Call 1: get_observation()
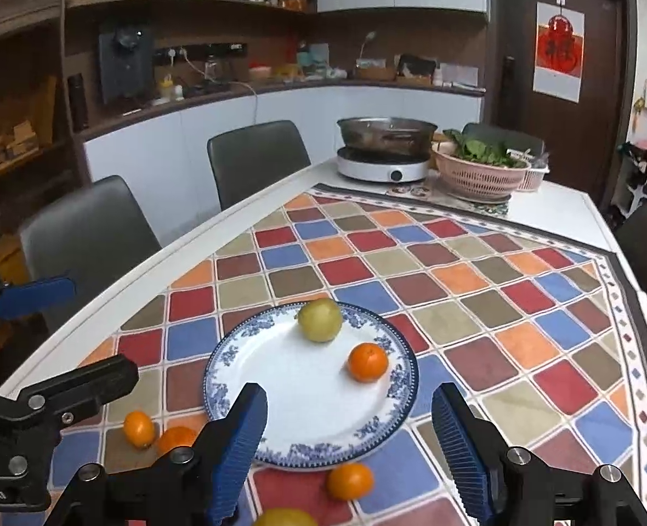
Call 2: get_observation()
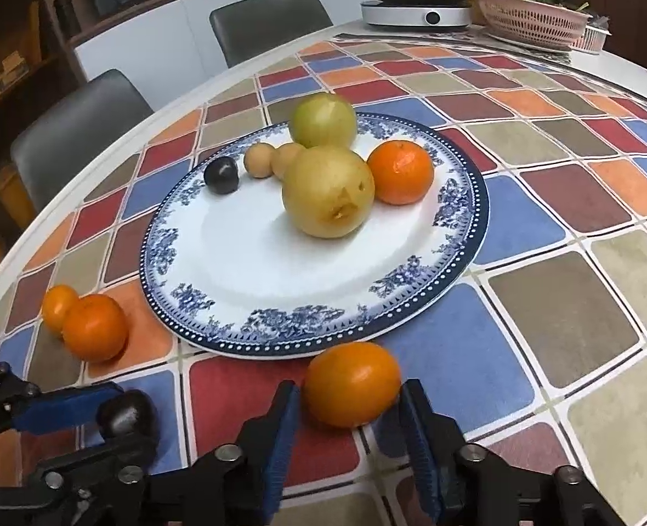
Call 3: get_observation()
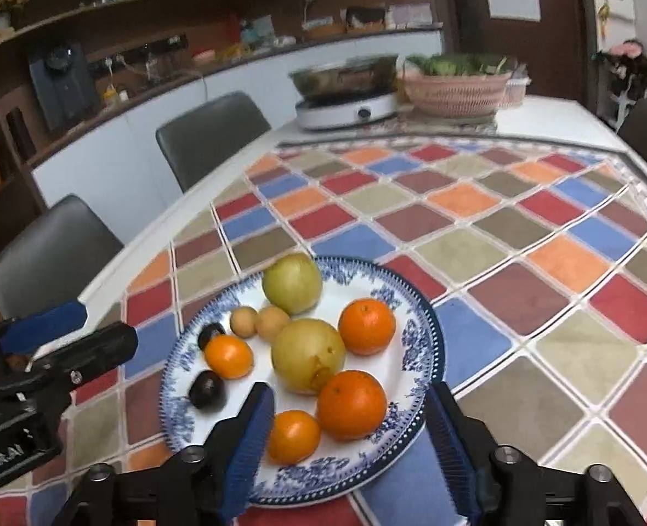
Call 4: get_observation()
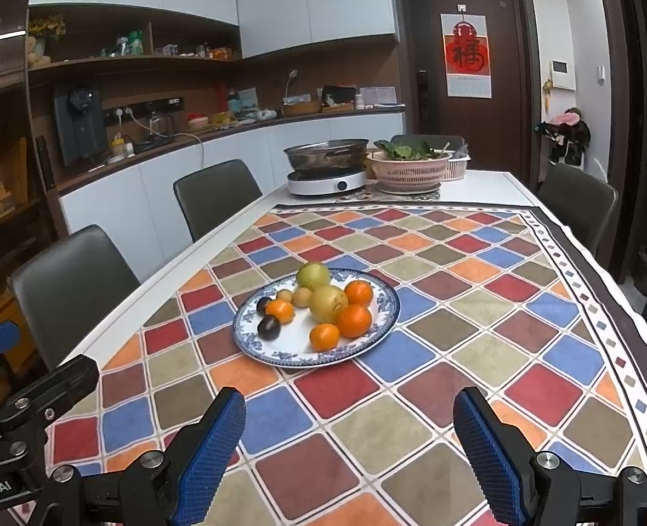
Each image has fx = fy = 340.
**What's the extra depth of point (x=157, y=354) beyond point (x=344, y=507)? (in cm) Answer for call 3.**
14 centimetres

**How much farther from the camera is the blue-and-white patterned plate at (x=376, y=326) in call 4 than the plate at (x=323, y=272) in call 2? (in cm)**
22 centimetres

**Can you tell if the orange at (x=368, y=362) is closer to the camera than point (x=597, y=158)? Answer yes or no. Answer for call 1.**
Yes

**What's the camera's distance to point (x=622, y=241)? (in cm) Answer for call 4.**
145 centimetres

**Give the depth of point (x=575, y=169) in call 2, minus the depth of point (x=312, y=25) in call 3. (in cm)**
-156 centimetres

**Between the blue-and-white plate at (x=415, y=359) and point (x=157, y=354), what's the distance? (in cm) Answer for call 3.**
24 centimetres

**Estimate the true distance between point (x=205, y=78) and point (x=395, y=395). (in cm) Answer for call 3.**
148 centimetres

